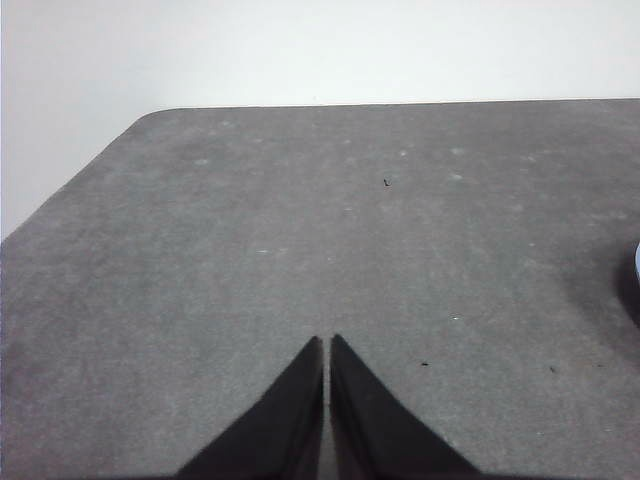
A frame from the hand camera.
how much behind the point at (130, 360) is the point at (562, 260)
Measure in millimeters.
76 mm

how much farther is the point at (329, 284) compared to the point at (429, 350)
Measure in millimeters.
57 mm

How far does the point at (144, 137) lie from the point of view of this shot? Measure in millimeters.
612 mm

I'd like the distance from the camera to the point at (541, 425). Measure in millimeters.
233 mm

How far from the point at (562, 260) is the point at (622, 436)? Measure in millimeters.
154 mm

